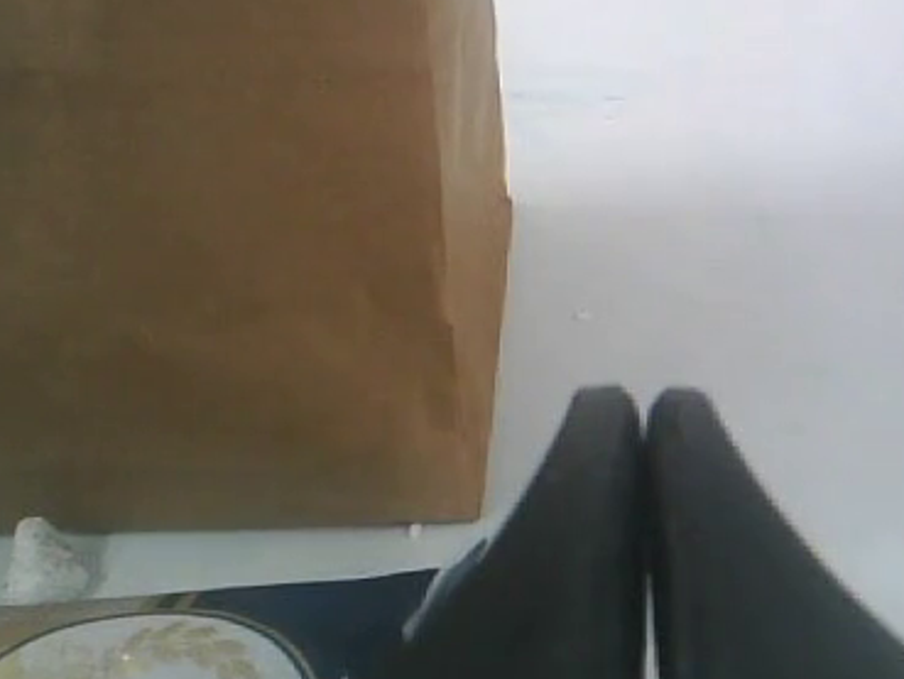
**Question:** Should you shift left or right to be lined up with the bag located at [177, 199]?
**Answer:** Left.

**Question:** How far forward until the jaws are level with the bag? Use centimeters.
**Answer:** 15.1 centimetres.

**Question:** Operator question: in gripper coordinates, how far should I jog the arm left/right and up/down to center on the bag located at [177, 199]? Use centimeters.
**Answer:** Left: 9.8 centimetres, down: 3.1 centimetres.

